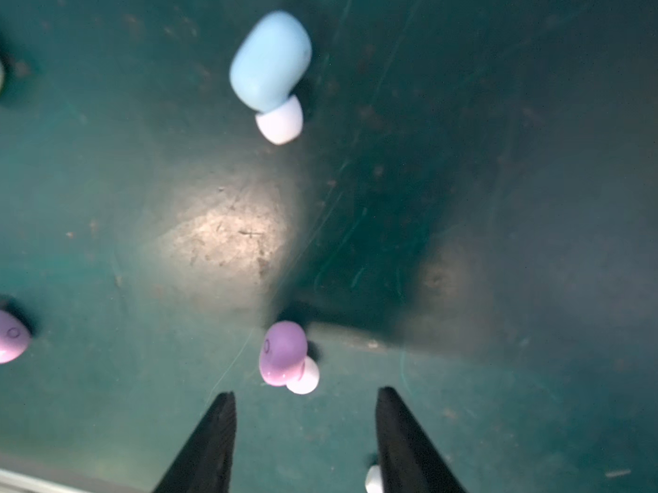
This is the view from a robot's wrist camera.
Straight-line distance, the surface at (x=13, y=19) to the surface at (x=648, y=160)?
[1] 258 millimeters
[2] 177 millimeters

2

Straight-line distance, the surface at (x=438, y=263) to the surface at (x=508, y=305)?
[1] 49 millimeters
[2] 13 millimeters
[3] 26 millimeters
[4] 7 millimeters

3

Straight-line distance, the surface at (x=302, y=442) to the surface at (x=113, y=281)?
[1] 50 millimeters
[2] 100 millimeters

2

Verify: the surface at (x=302, y=442) has smaller depth from the camera than the surface at (x=438, y=263).
[1] No
[2] Yes

1

Work out how far the surface at (x=508, y=305) is from the camera's viewpoint.
[1] 106 millimeters
[2] 208 millimeters
[3] 407 millimeters

1

Say the depth of the surface at (x=73, y=423).
[1] 321 millimeters
[2] 147 millimeters

2

